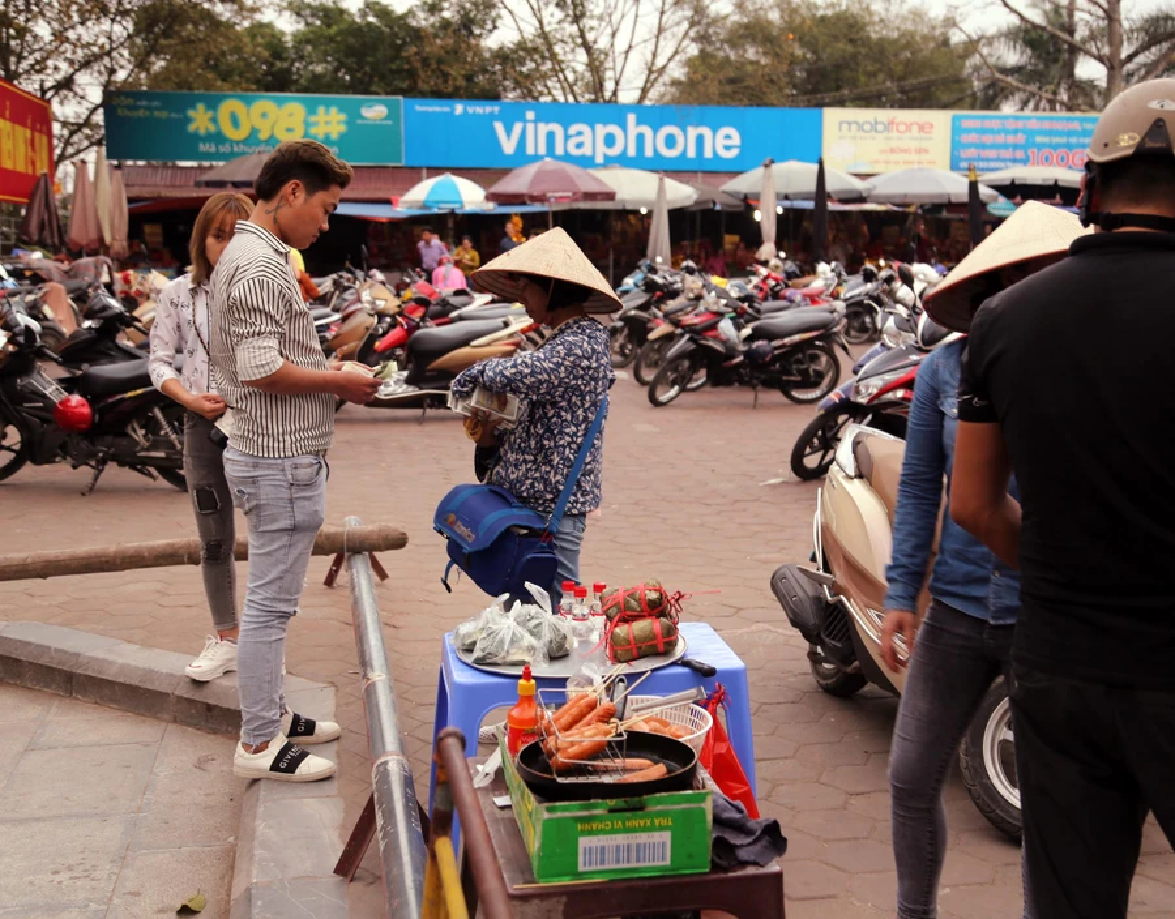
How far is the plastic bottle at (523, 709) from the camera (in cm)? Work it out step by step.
Endpoints: (524, 665), (524, 746)
True size ≈ 17.0 cm
Apparent size = 746 - 665 = 81 px
Focal length ≈ 1230 px
Distance from the camera = focal length * true size / apparent size = 1230 * 17.0 / 81 = 258.1 cm
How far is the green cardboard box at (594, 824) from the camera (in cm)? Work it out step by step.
Endpoints: (513, 814), (712, 814)
True size ≈ 34.9 cm
Apparent size = 712 - 513 = 199 px
Distance from the camera = focal length * true size / apparent size = 1230 * 34.9 / 199 = 215.7 cm
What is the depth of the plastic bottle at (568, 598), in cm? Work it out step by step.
Endpoints: (568, 579), (565, 617)
True size ≈ 10.9 cm
Apparent size = sqrt((568 - 565)^2 + (617 - 579)^2) = 38 px
Distance from the camera = focal length * true size / apparent size = 1230 * 10.9 / 38 = 352.8 cm
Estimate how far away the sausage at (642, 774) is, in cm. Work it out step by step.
Endpoints: (618, 782), (666, 766)
True size ≈ 9.3 cm
Apparent size = sqrt((666 - 618)^2 + (782 - 766)^2) = 51 px
Distance from the camera = focal length * true size / apparent size = 1230 * 9.3 / 51 = 224.3 cm
